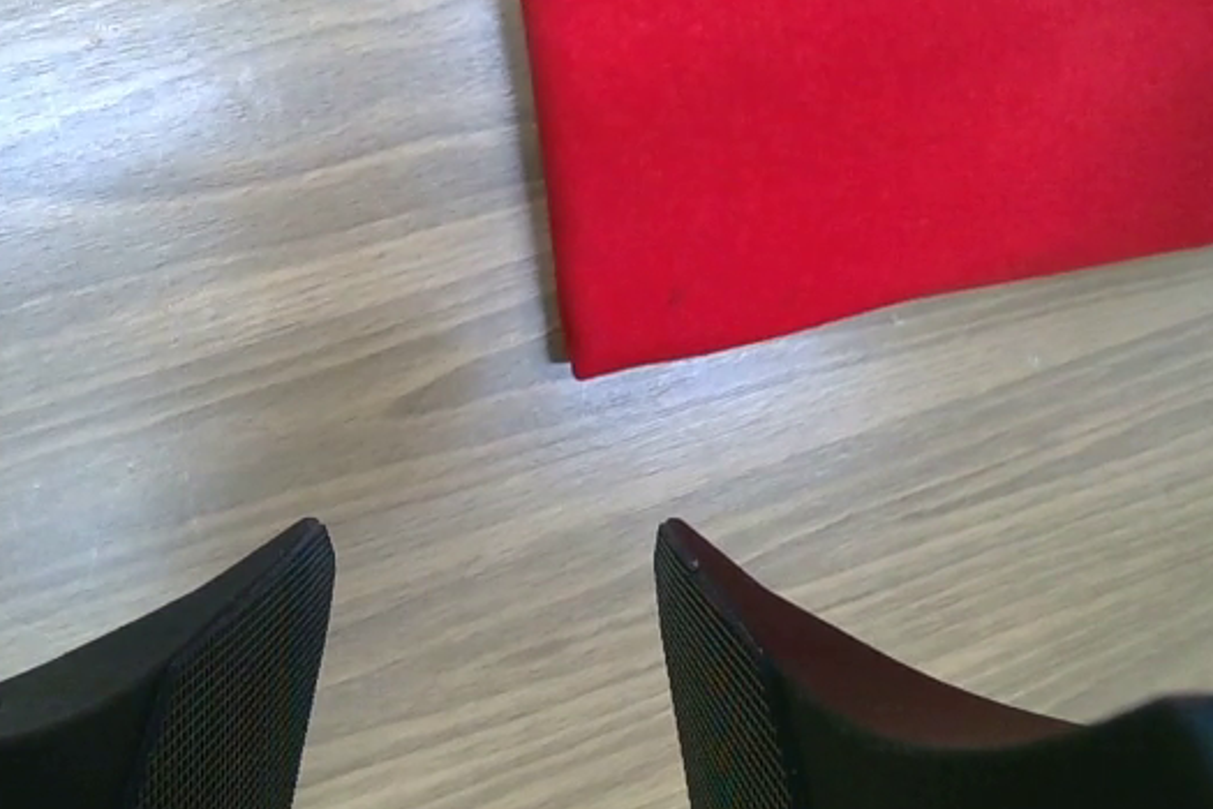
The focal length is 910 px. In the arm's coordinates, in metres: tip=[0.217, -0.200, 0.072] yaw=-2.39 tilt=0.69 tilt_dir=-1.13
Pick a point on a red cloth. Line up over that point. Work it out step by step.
Red cloth: at (839, 88)
Spot straight below the gripper: (434, 439)
Offset right in the image ≈ 0.091 m
Offset up in the image ≈ 0.077 m
Image right, in the arm's axes = (cos(yaw), sin(yaw)) = (cos(-2.39), sin(-2.39)) = (-0.731, -0.683)
Image up, in the arm's axes = (-sin(yaw), cos(yaw)) = (0.683, -0.731)
Move = offset right × image right + offset up × image up = 0.091 × (-0.731, -0.683) + 0.077 × (0.683, -0.731) = (-0.014, -0.118) m
New position = tip + move = (0.217, -0.200) + (-0.014, -0.118) = (0.203, -0.318) m
Distance to move = √((-0.014)² + (-0.118)²) = 0.119 m
Lined up to begin with (within 0.02 m)? 0.119 ≥ 0.02, so no
